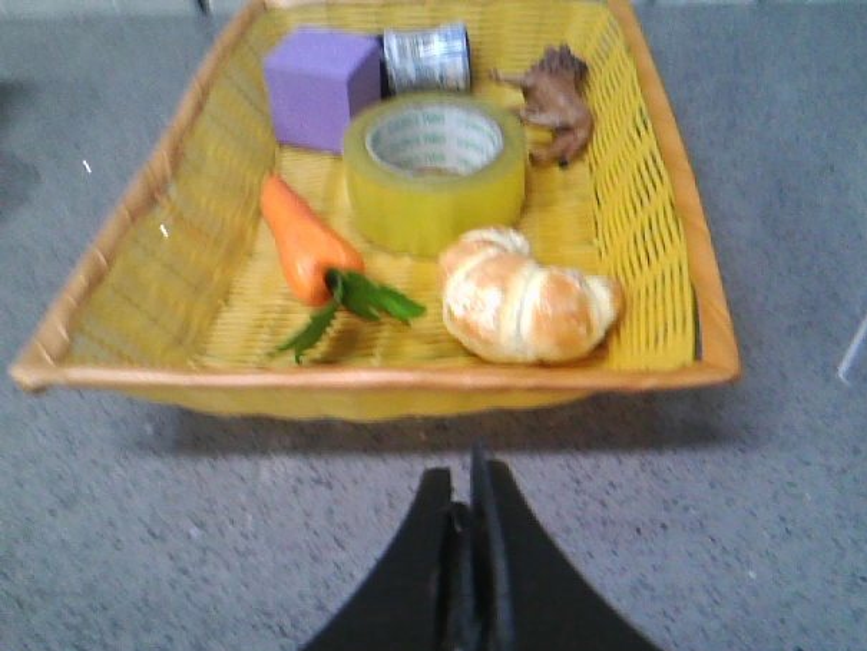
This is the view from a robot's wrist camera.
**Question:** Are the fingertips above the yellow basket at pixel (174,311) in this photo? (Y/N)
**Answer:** N.

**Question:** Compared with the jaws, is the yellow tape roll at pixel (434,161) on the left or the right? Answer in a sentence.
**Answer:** Relative to my fingers, the yellow tape roll at pixel (434,161) is on my left.

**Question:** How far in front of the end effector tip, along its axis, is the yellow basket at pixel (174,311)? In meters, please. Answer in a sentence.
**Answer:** Depth-wise, along the approach, the yellow basket at pixel (174,311) lies in front of the fingers by 0.242 meters.

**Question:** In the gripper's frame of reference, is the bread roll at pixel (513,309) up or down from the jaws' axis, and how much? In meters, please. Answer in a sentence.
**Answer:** The up/down move of the end effector in its own frame that lines it up with the bread roll at pixel (513,309) is 0.034 meters down.

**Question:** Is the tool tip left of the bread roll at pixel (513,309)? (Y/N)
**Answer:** Y

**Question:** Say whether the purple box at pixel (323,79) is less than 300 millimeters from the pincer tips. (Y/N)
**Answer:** N

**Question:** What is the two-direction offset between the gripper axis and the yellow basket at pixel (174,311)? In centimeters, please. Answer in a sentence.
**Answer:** To line the gripper up with the yellow basket at pixel (174,311) in its own frame, it should move 14.7 centimeters left and 4.8 centimeters down.

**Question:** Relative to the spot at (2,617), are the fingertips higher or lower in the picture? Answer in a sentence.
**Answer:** In the picture, the fingertips appear higher than the spot at (2,617).

